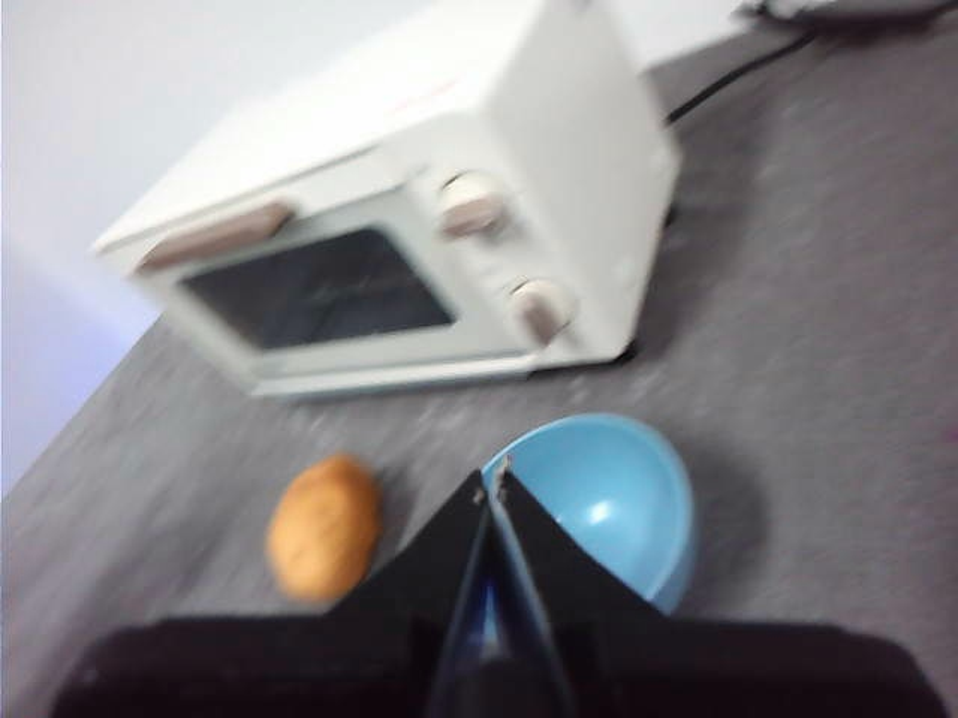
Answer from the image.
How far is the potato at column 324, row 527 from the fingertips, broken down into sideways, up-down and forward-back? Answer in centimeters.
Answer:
left 9.9, down 16.9, forward 22.5
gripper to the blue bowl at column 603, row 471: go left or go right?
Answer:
right
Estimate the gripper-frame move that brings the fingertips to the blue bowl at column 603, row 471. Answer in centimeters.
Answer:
right 6.0, down 11.2, forward 19.3
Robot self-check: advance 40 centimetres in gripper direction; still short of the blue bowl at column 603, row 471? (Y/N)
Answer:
N
